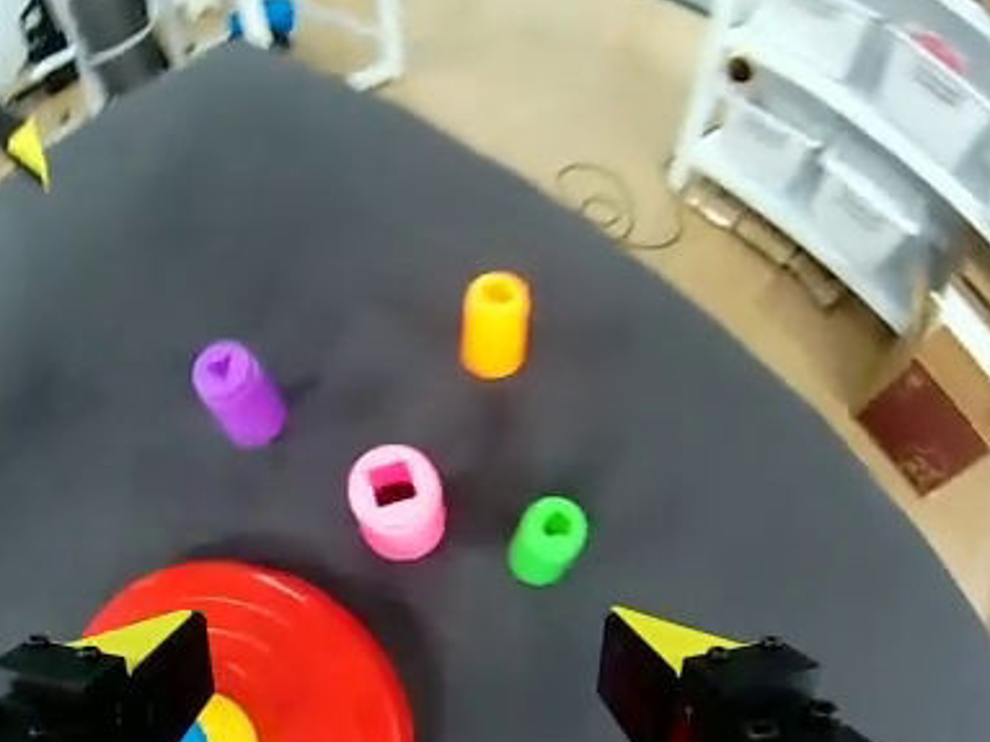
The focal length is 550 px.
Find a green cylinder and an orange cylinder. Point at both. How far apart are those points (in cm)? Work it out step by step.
Green cylinder: at (546, 541), depth ≈ 20.8 cm
Orange cylinder: at (495, 324), depth ≈ 25.8 cm
Gap in the image plane ≈ 9.5 cm
Depth gap = 25.8 - 20.8 = 5.0 cm
Straight-line distance = √(gap in the image plane² + depth gap²) = √(9.5² + 5.0²) = 10.7 cm
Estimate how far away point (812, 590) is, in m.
0.224
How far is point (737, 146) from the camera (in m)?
1.247
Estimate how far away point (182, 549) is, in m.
0.257
